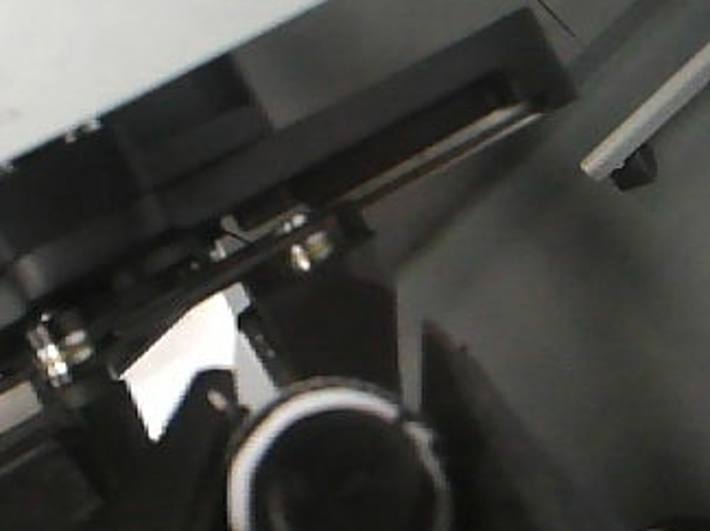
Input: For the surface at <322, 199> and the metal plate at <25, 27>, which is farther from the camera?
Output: The surface at <322, 199>
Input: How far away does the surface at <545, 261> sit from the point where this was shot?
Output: About 1.28 meters
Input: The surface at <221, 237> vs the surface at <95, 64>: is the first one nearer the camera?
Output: No
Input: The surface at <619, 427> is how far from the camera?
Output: About 1.17 meters
